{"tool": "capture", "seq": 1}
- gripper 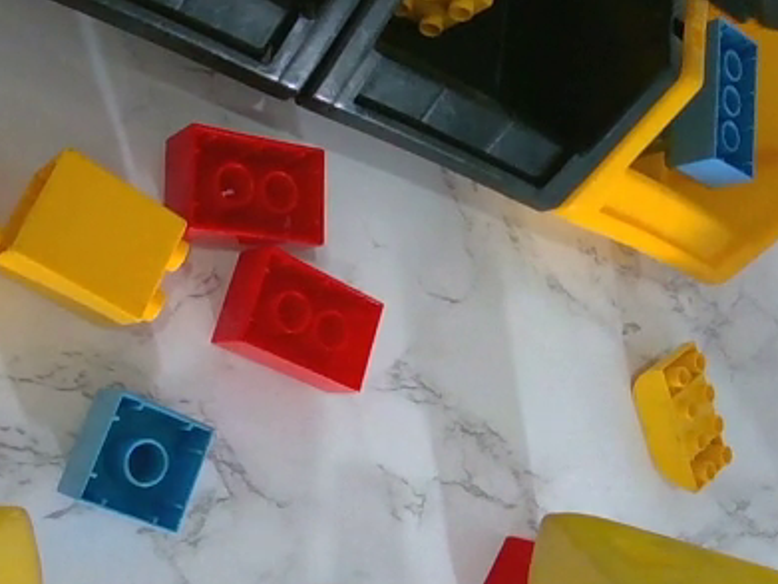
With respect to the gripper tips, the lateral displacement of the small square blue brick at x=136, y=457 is 1.7 inches to the left.
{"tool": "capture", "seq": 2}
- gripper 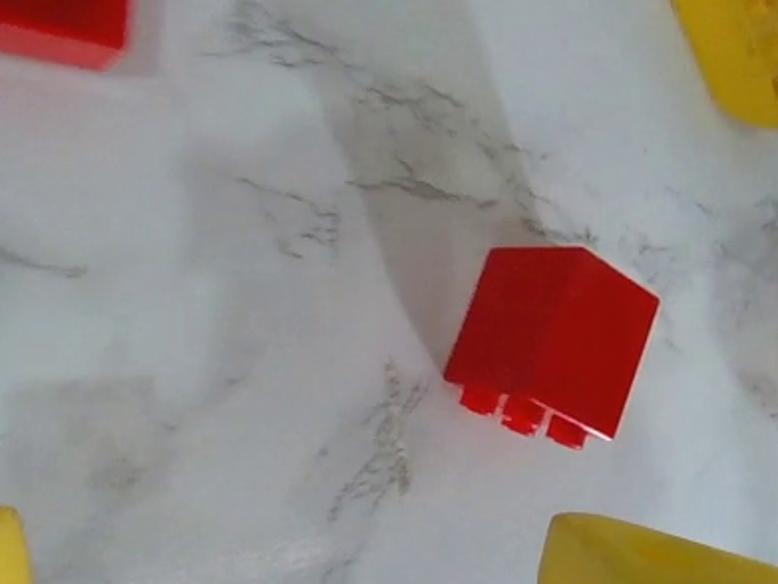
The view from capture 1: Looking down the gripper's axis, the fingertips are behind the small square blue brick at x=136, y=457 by 3.9 inches.
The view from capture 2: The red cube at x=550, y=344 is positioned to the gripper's right.
